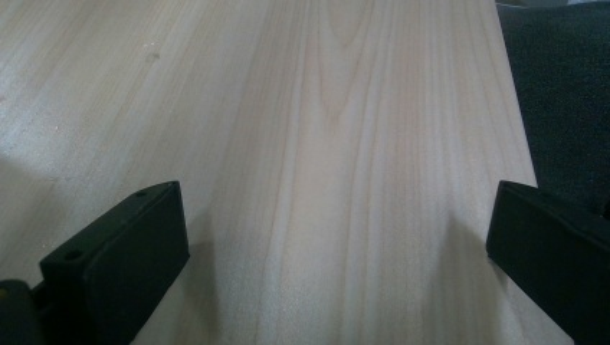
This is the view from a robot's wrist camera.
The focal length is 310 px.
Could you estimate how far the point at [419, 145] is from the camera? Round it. Approximately 11 centimetres.
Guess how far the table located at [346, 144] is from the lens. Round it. Around 11 centimetres.
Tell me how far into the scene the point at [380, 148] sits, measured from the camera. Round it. Roughly 11 centimetres.
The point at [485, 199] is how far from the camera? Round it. It's 10 centimetres away.
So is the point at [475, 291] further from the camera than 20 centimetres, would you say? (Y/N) N
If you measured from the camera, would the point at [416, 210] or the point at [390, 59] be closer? Closer: the point at [416, 210]
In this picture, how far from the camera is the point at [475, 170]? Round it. About 11 centimetres.
